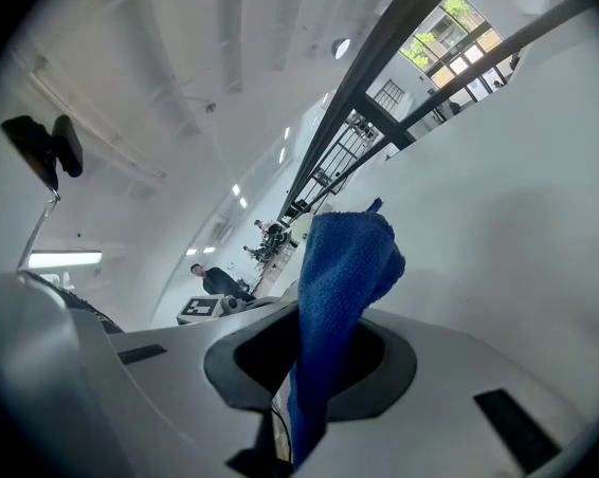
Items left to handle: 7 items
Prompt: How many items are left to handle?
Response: There are 7 items left to handle.

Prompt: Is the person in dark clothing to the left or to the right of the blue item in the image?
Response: Left

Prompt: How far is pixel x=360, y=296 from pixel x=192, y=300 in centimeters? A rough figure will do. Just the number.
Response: 29

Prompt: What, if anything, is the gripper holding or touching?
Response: A blue cloth

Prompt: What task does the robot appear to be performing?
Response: The robot appears to be picking up or moving a blue cloth.

